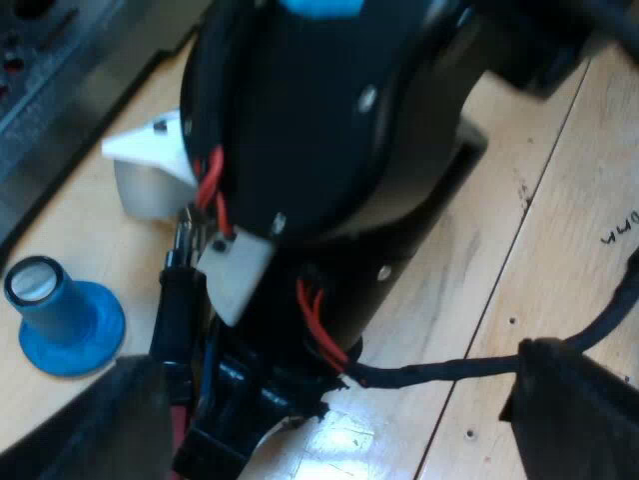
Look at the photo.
the tamper at [62, 315] z-depth: 10.7 inches.
deeper of point [601, 284] and point [411, 143]: Point [601, 284].
point [591, 125] z distance from camera: 16.3 inches.
